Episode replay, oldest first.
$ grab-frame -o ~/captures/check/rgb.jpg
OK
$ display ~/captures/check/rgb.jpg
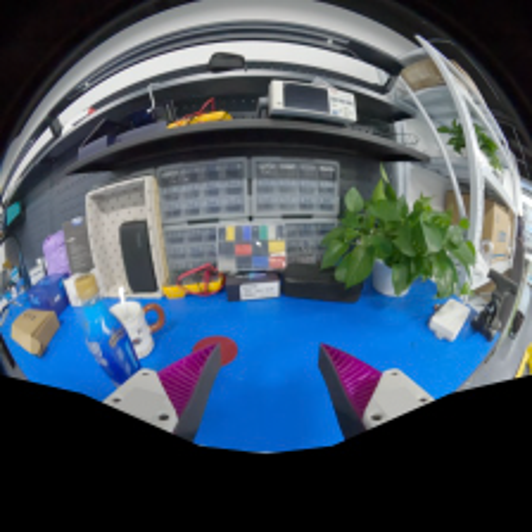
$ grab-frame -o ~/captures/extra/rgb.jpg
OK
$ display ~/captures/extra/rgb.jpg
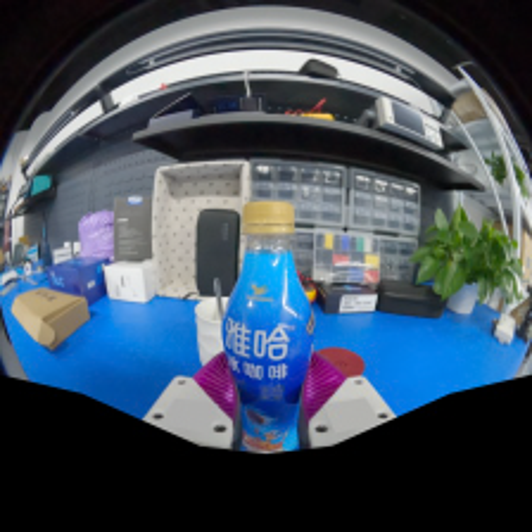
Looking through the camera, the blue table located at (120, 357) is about 25 cm away.
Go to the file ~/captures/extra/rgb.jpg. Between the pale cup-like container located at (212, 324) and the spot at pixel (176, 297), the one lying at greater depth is the spot at pixel (176, 297).
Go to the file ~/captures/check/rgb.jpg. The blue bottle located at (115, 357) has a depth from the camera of 17 cm.
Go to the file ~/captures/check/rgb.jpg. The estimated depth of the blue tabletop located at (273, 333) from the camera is 43 cm.
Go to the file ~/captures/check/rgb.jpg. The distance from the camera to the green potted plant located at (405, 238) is 36 cm.
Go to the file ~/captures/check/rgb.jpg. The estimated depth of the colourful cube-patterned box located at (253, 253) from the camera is 59 cm.
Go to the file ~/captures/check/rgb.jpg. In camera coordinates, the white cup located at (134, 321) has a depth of 30 cm.
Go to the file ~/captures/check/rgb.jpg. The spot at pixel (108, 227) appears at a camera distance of 53 cm.
